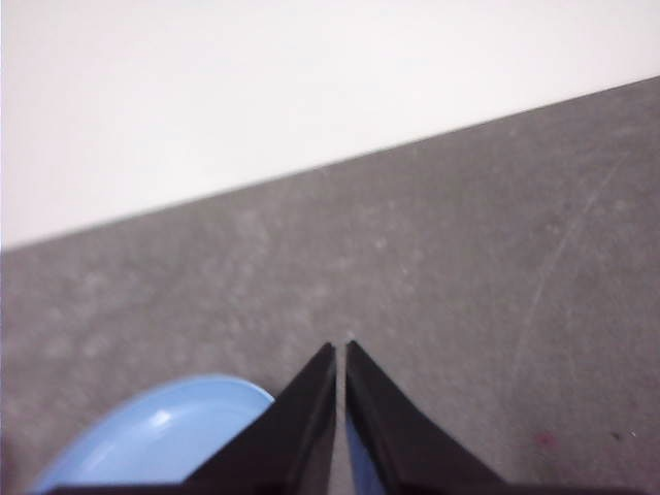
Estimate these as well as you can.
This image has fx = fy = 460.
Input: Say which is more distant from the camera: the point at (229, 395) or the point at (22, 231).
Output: point at (22, 231)
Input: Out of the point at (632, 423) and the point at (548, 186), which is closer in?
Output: point at (632, 423)
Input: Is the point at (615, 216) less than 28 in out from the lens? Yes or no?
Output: yes
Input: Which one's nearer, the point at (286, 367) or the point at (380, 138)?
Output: point at (286, 367)
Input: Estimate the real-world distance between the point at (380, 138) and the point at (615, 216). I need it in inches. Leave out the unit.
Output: 15
